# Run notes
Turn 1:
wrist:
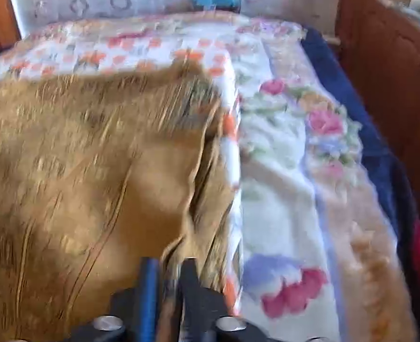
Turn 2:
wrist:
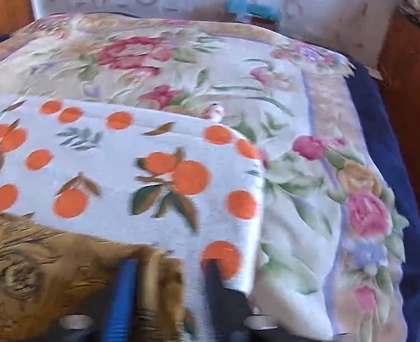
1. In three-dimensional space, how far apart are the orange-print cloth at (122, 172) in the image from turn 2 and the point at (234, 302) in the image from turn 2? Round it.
about 11cm
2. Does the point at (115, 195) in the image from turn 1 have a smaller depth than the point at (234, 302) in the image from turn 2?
no
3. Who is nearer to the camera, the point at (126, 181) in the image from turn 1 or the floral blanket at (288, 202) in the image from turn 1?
the point at (126, 181) in the image from turn 1
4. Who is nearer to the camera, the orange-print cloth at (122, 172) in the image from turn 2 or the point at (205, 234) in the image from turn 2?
the point at (205, 234) in the image from turn 2
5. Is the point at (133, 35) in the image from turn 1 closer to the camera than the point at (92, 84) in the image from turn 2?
no
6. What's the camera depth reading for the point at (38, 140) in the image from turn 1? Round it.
about 20cm
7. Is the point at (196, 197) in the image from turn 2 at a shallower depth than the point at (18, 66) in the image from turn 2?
yes
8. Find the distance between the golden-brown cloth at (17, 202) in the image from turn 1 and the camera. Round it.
about 14cm
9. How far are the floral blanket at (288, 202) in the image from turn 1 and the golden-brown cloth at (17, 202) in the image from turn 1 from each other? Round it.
about 47cm
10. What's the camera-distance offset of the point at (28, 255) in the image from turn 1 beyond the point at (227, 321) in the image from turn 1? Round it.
about 5cm
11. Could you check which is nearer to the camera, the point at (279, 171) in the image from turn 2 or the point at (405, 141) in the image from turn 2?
the point at (279, 171) in the image from turn 2
